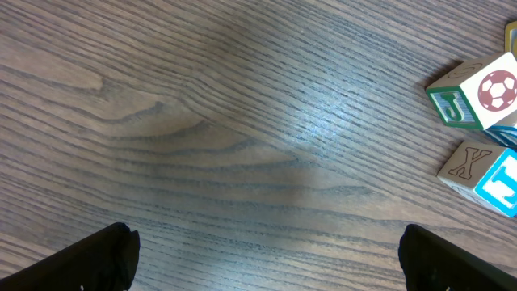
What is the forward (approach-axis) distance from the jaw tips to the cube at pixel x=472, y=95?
Around 6.4 cm to go.

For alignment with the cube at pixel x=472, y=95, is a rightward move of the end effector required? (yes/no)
yes

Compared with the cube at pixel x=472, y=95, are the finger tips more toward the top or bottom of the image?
The finger tips are nearer the bottom of the image than the cube at pixel x=472, y=95.

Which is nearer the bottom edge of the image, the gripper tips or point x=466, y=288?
Point x=466, y=288 is closer to the bottom edge than the gripper tips.

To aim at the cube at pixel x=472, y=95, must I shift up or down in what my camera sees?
Up, in its own frame.

